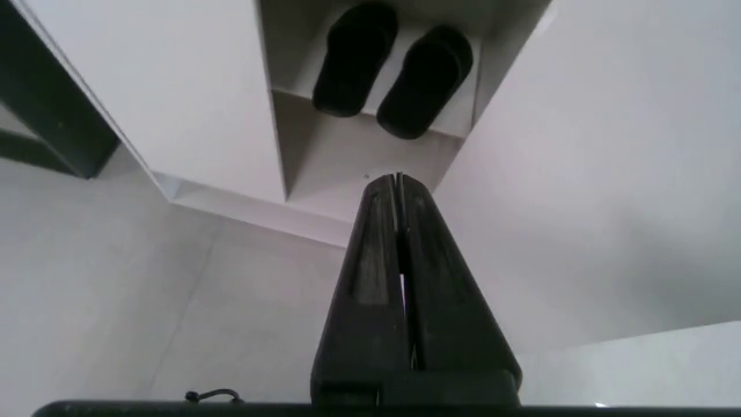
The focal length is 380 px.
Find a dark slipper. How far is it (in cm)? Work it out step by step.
Position in the image: (361, 36)
Edges: (328, 48), (379, 68)
Apparent size = √((379 − 328)² + (68 − 48)²) = 55 px
Actual size ≈ 9.0 cm
Depth = focal length × actual size / apparent size = 380 × 9.0 / 55 = 62.2 cm
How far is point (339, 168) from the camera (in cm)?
81.0
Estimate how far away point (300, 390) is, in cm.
79.5
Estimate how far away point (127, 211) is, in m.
0.919
